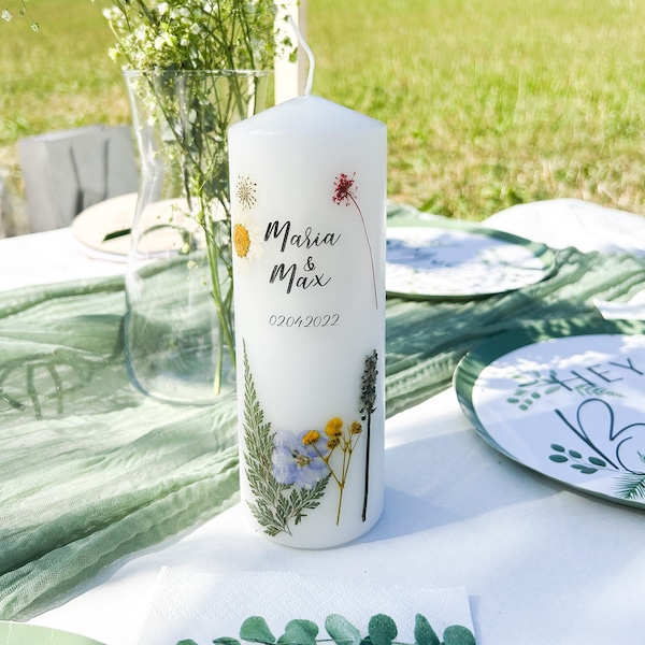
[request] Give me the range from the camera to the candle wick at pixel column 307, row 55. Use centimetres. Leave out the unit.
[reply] 57.3
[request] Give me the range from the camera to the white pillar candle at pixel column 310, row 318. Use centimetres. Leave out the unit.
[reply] 58.6
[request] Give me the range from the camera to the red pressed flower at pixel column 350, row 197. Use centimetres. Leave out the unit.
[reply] 57.5
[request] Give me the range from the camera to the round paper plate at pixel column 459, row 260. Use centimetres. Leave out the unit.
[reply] 101.7
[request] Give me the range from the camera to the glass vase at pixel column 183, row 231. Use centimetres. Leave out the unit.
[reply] 73.5
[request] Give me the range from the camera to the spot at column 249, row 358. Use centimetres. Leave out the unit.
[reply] 60.7
